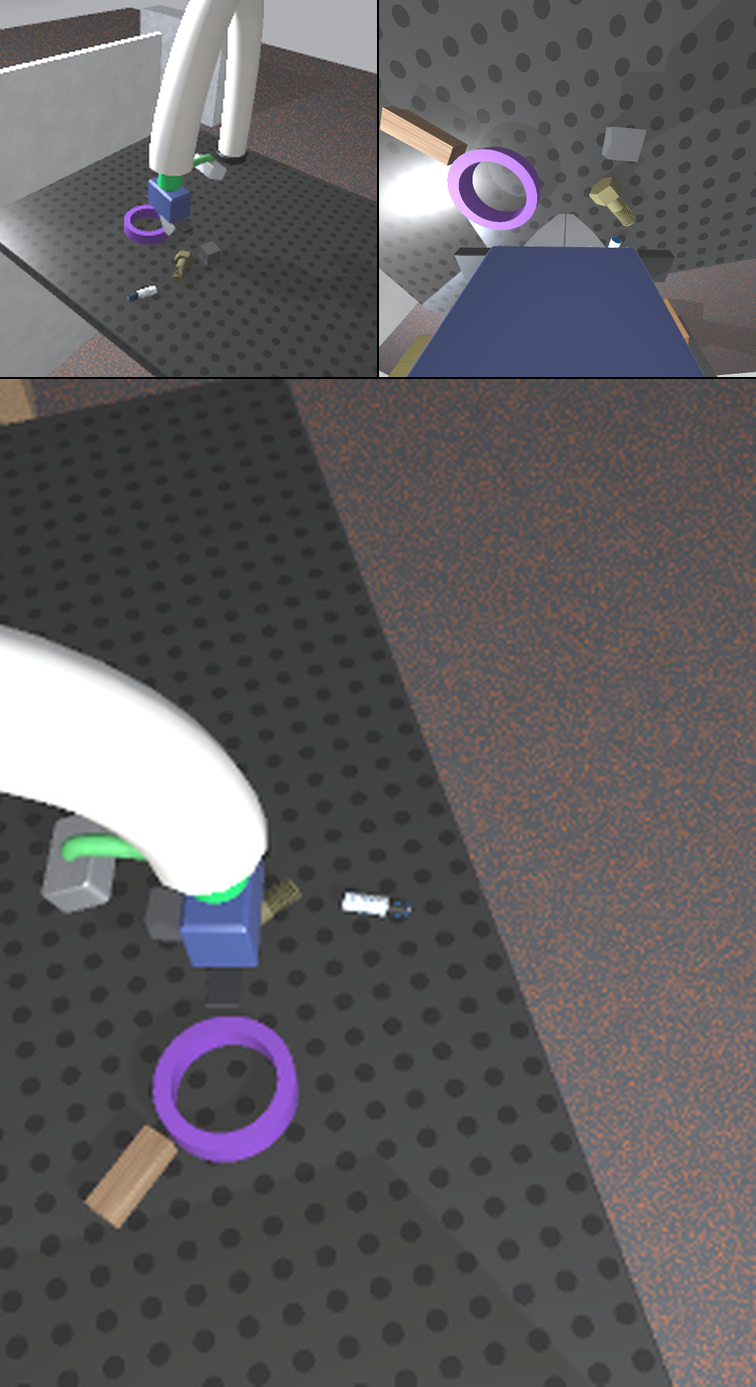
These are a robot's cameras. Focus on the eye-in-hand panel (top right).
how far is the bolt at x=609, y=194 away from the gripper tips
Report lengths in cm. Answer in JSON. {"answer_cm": 5.2}
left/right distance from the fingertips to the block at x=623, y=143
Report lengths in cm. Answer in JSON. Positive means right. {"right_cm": 5.4}
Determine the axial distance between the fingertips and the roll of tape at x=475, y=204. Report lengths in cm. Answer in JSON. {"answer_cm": 3.8}
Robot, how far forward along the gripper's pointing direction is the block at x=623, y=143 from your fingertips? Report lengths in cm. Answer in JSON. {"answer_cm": 2.3}
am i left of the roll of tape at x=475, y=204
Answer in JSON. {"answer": false}
